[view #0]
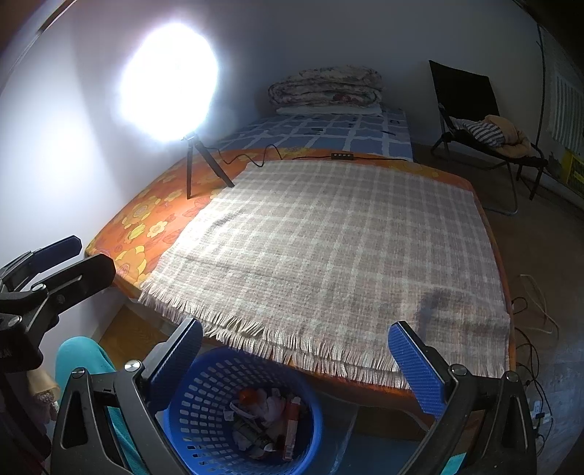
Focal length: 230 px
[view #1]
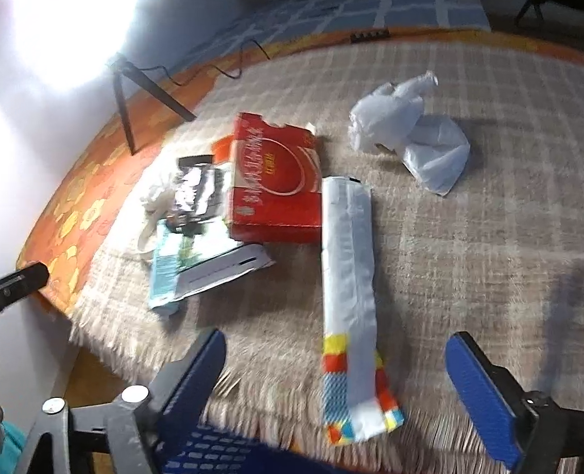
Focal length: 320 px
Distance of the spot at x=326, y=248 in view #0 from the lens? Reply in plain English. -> The spot at x=326, y=248 in view #0 lies at roughly 38.0 cm from the camera.
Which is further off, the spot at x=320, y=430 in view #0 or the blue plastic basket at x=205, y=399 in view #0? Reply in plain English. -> Between the spot at x=320, y=430 in view #0 and the blue plastic basket at x=205, y=399 in view #0, the greater distance from the camera belongs to the blue plastic basket at x=205, y=399 in view #0.
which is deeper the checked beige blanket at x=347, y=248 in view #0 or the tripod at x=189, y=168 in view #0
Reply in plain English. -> When the checked beige blanket at x=347, y=248 in view #0 and the tripod at x=189, y=168 in view #0 are compared by camera distance, the farther is the tripod.
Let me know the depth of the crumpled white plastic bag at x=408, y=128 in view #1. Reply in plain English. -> The estimated depth of the crumpled white plastic bag at x=408, y=128 in view #1 from the camera is 25.1 cm.
